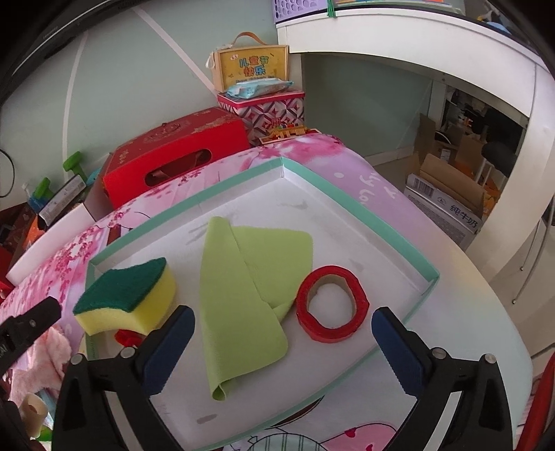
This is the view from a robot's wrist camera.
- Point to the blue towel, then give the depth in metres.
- There isn't a blue towel in this view.
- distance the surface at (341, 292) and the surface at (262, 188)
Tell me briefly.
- Somewhere around 0.169 m.
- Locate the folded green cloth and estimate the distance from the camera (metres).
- (243, 274), 0.184 m
